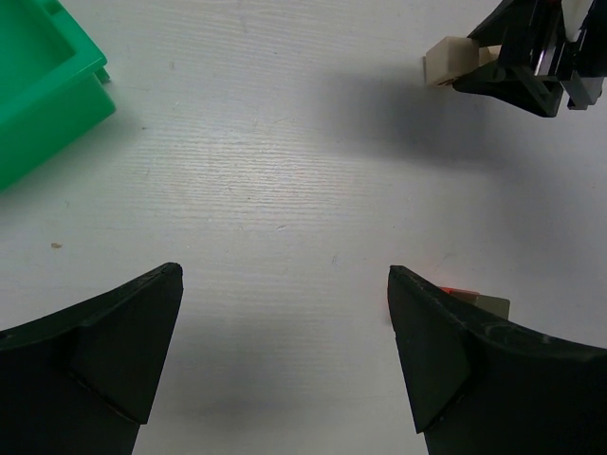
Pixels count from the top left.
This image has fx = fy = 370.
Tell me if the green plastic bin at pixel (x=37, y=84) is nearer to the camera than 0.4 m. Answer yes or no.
Yes
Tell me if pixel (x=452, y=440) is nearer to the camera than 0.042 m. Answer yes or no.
No
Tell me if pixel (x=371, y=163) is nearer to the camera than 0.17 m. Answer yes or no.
No
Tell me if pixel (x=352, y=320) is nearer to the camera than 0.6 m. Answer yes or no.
Yes
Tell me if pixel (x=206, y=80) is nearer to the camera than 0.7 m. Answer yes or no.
Yes
